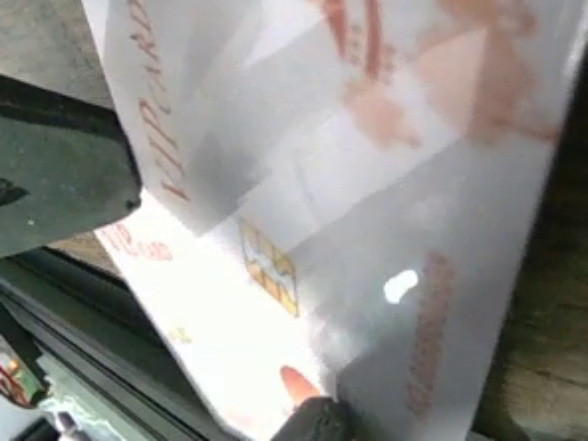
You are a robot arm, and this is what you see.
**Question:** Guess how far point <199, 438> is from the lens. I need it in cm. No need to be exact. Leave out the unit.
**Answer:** 21

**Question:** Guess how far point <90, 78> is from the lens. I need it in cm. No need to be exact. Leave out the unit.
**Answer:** 10

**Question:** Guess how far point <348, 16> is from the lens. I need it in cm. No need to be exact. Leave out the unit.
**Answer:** 5

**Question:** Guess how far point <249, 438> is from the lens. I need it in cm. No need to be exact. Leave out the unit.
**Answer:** 16

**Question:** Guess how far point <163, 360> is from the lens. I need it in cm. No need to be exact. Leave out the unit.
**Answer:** 20

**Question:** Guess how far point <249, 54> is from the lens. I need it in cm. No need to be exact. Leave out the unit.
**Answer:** 6

